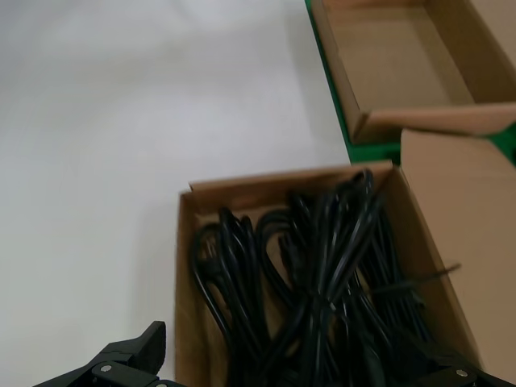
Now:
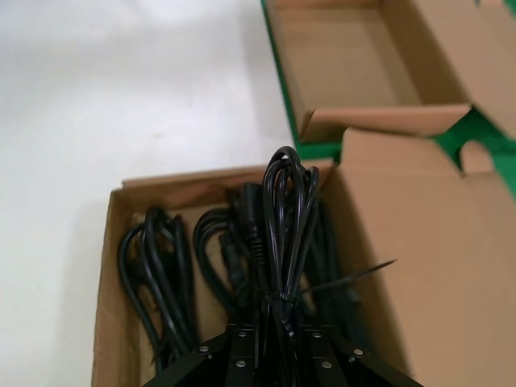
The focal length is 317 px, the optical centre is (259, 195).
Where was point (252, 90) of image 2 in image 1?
[302, 92]
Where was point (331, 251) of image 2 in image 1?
[392, 254]
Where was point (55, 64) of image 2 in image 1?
[114, 71]
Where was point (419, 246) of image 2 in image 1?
[483, 249]
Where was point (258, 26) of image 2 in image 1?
[304, 27]
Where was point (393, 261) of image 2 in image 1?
[456, 266]
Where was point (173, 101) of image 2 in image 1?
[226, 104]
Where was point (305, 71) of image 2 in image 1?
[354, 71]
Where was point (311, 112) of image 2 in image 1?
[366, 114]
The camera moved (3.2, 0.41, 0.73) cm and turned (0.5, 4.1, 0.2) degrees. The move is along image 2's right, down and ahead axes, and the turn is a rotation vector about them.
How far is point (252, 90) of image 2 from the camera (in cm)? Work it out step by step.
Match in image 1: (302, 92)
Lens distortion: small
Corrected for the turn = (302, 92) rotated by (-0.5, -4.1, -0.2) degrees = (279, 96)
Disparity in x = 279 − 252 = 27 px
Pixels from centre = 279 − 259 = 20 px
Depth = (focal length × move right − pixels from centre × move ahead) ÷ disparity = (317 × 3.2 − 20 × 0.73) ÷ 27 = (1014.4 − 14.6) ÷ 27 = 999.8 ÷ 27 = 37.0 cm
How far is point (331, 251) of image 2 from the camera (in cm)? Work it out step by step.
Match in image 1: (392, 254)
Lens distortion: small
Corrected for the turn = (392, 254) rotated by (-0.5, -4.1, -0.2) degrees = (366, 255)
Disparity in x = 366 − 331 = 35 px
Pixels from centre = 366 − 259 = 107 px
Depth = (focal length × move right − pixels from centre × move ahead) ÷ disparity = (317 × 3.2 − 107 × 0.73) ÷ 35 = (1014.4 − 78.11) ÷ 35 = 936.29 ÷ 35 = 26.8 cm
